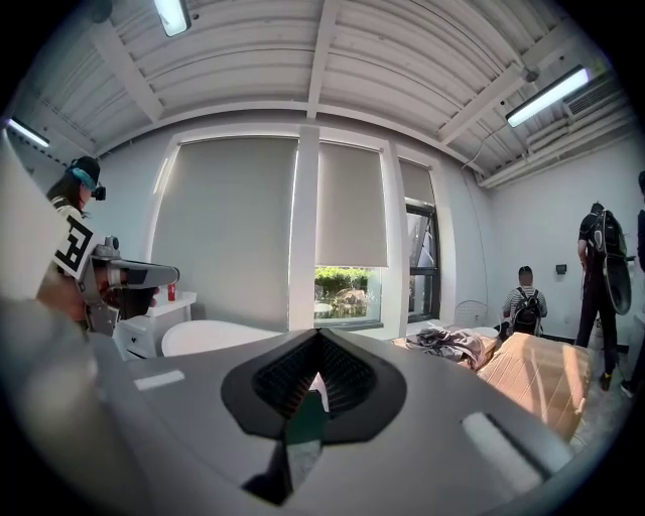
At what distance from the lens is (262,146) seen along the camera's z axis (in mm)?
1394

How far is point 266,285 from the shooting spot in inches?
51.27

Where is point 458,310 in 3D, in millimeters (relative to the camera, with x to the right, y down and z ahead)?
(1676, 672, 1423)

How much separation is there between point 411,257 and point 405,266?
0.755 meters

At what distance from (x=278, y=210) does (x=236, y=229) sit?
0.436 metres

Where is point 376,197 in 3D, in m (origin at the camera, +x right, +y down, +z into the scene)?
(0.612, -0.655, 1.563)

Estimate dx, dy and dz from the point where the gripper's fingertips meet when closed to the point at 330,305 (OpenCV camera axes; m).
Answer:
(0.103, 0.483, 1.475)

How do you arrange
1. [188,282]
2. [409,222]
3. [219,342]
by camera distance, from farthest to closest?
[409,222]
[188,282]
[219,342]

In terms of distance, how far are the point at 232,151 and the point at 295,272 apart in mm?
1505

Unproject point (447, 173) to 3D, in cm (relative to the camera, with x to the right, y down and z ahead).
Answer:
(177.0, -114.9, 159.4)

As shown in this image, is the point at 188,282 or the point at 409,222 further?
the point at 409,222

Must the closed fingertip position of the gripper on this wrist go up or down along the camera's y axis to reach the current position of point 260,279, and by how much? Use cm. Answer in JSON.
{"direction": "down", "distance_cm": 15.9}

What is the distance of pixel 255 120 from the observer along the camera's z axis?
1.216m

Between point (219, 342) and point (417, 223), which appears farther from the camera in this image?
point (417, 223)

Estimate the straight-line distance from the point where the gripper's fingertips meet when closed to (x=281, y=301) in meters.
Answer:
1.306

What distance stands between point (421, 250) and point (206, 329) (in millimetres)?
2572

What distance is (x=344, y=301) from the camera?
1.609 metres

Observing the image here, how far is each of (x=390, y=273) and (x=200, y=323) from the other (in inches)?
68.50

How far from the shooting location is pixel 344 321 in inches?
62.67

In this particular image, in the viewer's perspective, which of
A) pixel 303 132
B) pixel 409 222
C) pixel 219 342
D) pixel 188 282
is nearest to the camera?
pixel 219 342

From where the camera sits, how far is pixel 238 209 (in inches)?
51.56

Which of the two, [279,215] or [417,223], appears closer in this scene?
[279,215]

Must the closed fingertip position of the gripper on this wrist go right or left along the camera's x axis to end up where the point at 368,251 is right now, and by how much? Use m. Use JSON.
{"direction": "right", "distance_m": 0.484}

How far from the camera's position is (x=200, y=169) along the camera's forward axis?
1.261 meters

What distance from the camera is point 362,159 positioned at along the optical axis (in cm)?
157.9

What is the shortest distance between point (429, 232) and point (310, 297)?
6.024 ft

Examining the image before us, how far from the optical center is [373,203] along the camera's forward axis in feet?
5.082
